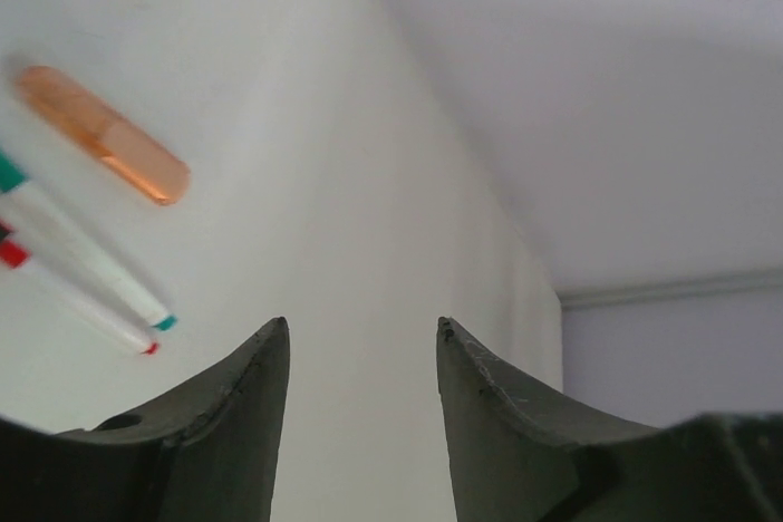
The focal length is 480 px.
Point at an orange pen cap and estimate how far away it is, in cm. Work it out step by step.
Position in the image: (71, 108)
Opposite edges: (87, 152), (116, 113)
Span in the image = sqrt((116 - 87)^2 + (152 - 113)^2) = 49 px
True span ≈ 2.4 cm
Distance = focal length * true span / span in the image = 480 * 2.4 / 49 = 23.5 cm
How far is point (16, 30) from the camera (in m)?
0.21
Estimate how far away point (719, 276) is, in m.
0.85
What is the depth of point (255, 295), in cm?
30.7
